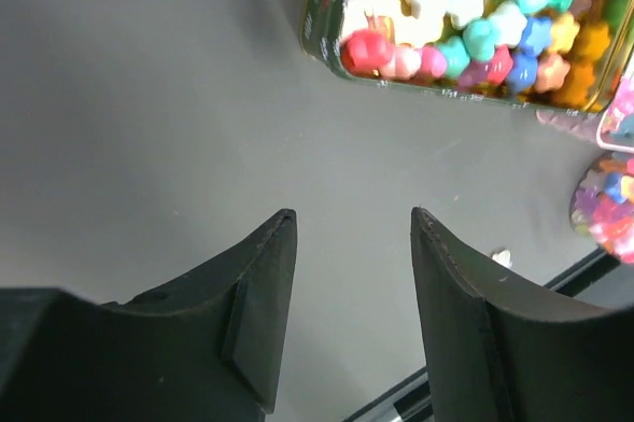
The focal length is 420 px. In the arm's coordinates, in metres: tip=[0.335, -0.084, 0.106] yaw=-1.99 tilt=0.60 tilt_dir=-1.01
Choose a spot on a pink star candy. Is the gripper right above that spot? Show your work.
Pink star candy: pixel (553, 69)
Where the gripper would land: (293, 140)
Offset right in the image ≈ 0.158 m
Offset up in the image ≈ 0.032 m
Image right, in the arm's axes = (cos(yaw), sin(yaw)) = (cos(-1.99), sin(-1.99)) = (-0.407, -0.913)
Image up, in the arm's axes = (-sin(yaw), cos(yaw)) = (0.913, -0.407)
Move = offset right × image right + offset up × image up = 0.158 × (-0.407, -0.913) + 0.032 × (0.913, -0.407) = (-0.035, -0.157) m
New position = tip + move = (0.335, -0.084) + (-0.035, -0.157) = (0.300, -0.241) m
Length of the move = √((-0.035)² + (-0.157)²) = 0.161 m
Lined up (within 0.02 m)? 0.161 ≥ 0.02, so no
